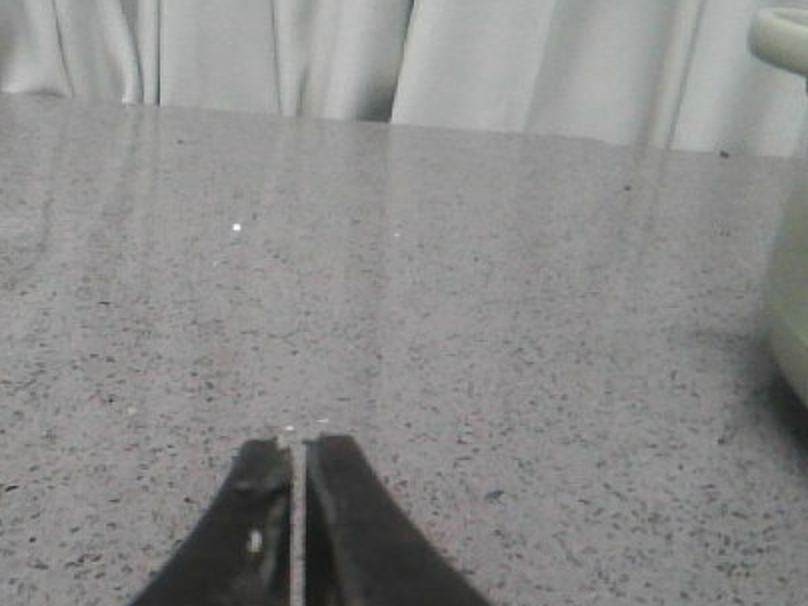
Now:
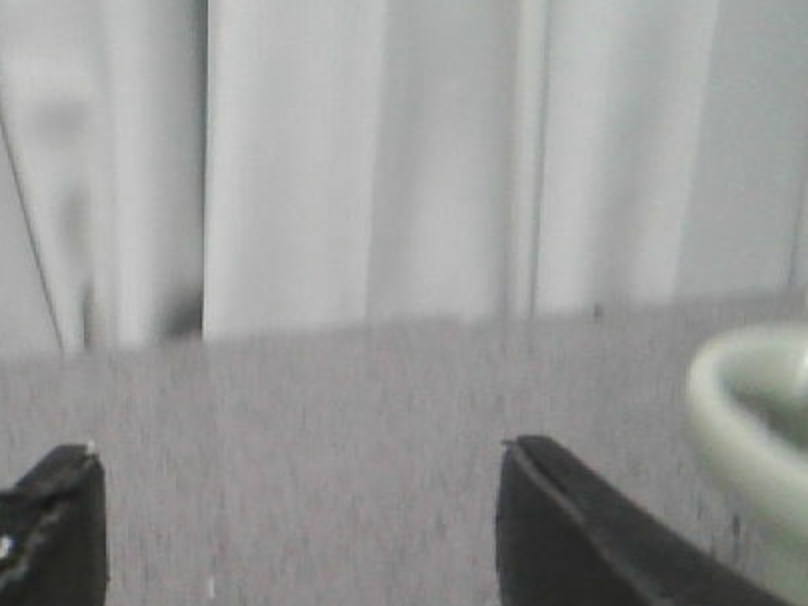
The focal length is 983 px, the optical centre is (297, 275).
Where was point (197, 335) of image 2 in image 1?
[385, 118]
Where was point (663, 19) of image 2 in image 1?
out of view
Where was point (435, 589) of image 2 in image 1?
[555, 270]
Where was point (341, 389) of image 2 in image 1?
[498, 168]
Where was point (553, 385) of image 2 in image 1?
[672, 191]
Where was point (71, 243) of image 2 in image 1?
[300, 30]
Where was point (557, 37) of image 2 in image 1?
out of view
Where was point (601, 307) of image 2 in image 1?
[727, 153]
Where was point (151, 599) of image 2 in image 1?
[353, 243]
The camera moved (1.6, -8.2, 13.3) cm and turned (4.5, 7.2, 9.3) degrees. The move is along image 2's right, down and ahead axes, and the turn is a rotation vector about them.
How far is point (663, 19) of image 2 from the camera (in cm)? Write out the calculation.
Match in image 1: out of view, so can't triangulate
Estimated depth ≈ 48.9 cm
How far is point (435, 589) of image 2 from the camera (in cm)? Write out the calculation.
Match in image 1: (555, 270)
Lens distortion: small
Corrected for the turn = (555, 270) rotated by (-4.5, -7.2, -9.3) degrees = (429, 315)
Shift in y = 315 - 589 = -274 px
Pixels from centre = 315 - 275 = 40 px
Depth = (focal length * move down - pixels from centre * move ahead) / shift = (983 * (-8.2) - 40 * 13.3) / (-274) = (-8060.6 - 532) / (-274) = -8592.6 / (-274) = 31.4 cm
